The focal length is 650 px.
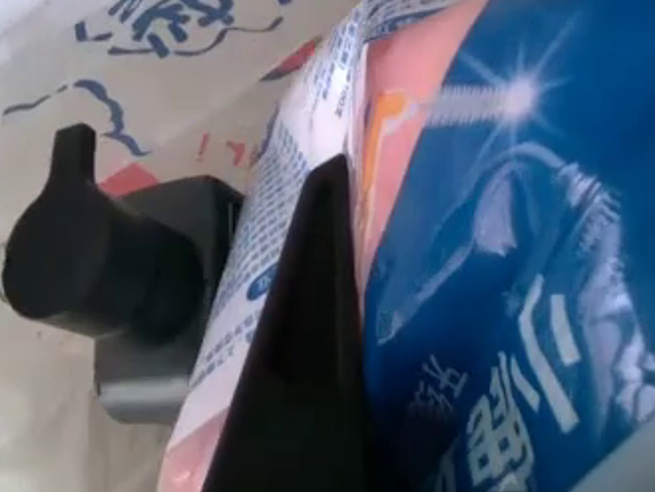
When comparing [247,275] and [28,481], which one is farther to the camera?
[28,481]

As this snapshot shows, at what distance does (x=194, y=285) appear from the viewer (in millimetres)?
146

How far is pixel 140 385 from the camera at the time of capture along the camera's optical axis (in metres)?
0.154

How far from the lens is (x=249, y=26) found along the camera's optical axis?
7.59 inches

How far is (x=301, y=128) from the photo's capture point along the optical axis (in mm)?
129

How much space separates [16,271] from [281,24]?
0.107m

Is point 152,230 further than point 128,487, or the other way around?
point 128,487

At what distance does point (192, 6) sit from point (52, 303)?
9.4 cm

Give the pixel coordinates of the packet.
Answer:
[630,263]

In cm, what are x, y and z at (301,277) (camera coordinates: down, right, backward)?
(0.4, -0.3, -8.7)

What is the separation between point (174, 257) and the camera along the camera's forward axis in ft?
0.465

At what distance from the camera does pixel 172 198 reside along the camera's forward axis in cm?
15.3

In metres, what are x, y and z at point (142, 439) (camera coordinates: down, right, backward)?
(0.076, -0.072, -0.259)

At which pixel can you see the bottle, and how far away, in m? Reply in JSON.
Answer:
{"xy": [122, 273], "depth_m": 0.131}

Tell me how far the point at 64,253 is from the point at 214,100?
0.104m

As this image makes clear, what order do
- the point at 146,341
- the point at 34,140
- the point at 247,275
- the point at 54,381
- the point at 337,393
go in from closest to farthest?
1. the point at 337,393
2. the point at 247,275
3. the point at 146,341
4. the point at 34,140
5. the point at 54,381

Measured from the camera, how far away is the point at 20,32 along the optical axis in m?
0.105

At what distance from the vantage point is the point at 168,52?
19.2 cm
